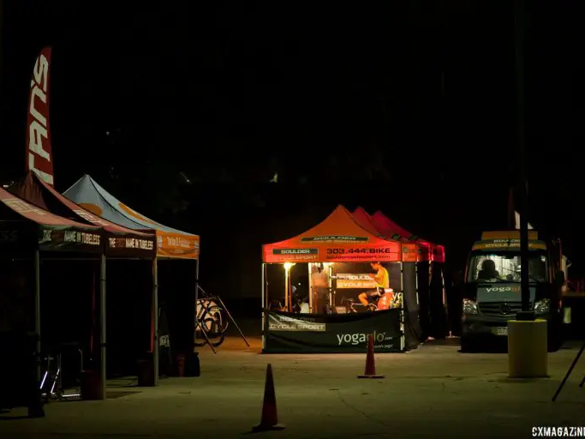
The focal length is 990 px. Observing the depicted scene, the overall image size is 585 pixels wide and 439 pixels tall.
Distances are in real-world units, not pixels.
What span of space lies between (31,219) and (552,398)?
7335 millimetres

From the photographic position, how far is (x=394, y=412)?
41.3 ft

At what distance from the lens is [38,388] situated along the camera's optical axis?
482 inches

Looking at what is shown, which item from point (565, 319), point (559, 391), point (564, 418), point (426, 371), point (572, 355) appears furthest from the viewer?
point (565, 319)

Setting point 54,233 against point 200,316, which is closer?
point 54,233

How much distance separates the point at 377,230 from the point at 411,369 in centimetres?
782

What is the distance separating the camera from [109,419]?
12198 mm

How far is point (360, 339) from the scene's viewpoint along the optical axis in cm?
2350

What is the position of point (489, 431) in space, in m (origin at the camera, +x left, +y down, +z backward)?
(-2.13, 2.29, -10.73)

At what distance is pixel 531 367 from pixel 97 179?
2679cm

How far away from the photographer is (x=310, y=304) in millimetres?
27423

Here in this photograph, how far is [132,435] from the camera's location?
10809 millimetres

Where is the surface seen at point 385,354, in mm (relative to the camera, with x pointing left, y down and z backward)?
(-2158, 3148, -23161)

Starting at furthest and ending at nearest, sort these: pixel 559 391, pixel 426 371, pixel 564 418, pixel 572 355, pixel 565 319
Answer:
pixel 565 319 → pixel 572 355 → pixel 426 371 → pixel 559 391 → pixel 564 418

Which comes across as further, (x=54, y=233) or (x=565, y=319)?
(x=565, y=319)

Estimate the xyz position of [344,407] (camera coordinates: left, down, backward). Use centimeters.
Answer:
(-70, 251, -1323)

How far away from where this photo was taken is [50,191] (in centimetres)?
1505

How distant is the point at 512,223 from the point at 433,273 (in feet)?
13.9

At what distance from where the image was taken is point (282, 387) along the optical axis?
1605cm

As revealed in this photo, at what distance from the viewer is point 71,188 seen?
718 inches

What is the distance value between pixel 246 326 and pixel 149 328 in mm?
19284

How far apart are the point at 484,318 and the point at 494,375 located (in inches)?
244
